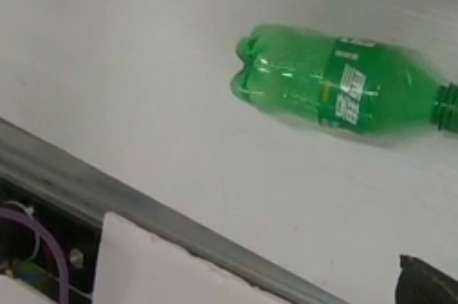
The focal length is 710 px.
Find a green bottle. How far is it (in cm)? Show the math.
Location: (356, 85)
Endpoints: (347, 130), (363, 41)
Apparent size = √((363 - 347)² + (130 - 41)²) = 90 px
Actual size ≈ 5.8 cm
Distance from the camera = focal length · actual size / apparent size = 710 · 5.8 / 90 = 45.8 cm
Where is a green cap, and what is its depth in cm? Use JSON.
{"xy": [453, 116], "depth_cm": 44.4}
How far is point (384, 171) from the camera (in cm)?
50.3
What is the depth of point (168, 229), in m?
0.635
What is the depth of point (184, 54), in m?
0.590
